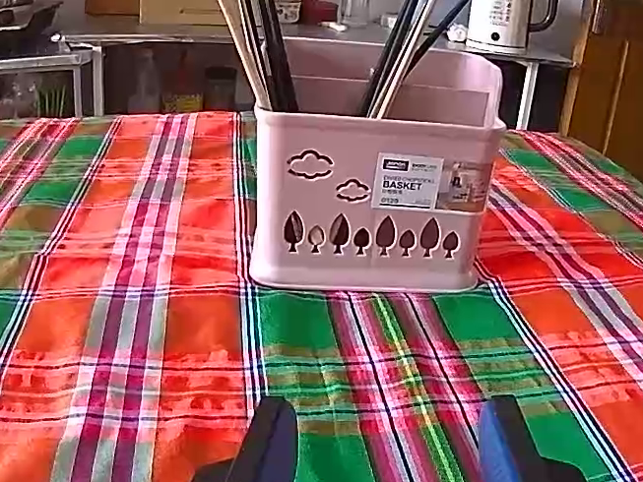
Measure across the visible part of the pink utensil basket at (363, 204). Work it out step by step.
True span ≈ 13.7 cm
Opposite edges: (257, 162), (490, 172)
Apparent span = sqrt((490 - 257)^2 + (172 - 162)^2) = 233 px
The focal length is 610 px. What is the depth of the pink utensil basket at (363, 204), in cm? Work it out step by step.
Distance from the camera = focal length * true span / apparent span = 610 * 13.7 / 233 = 35.9 cm
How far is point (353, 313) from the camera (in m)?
0.350
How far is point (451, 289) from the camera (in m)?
0.389
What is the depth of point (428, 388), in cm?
29.7
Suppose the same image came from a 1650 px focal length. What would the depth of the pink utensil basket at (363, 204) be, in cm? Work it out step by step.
Distance from the camera = focal length * true span / apparent span = 1650 * 13.7 / 233 = 97.0 cm
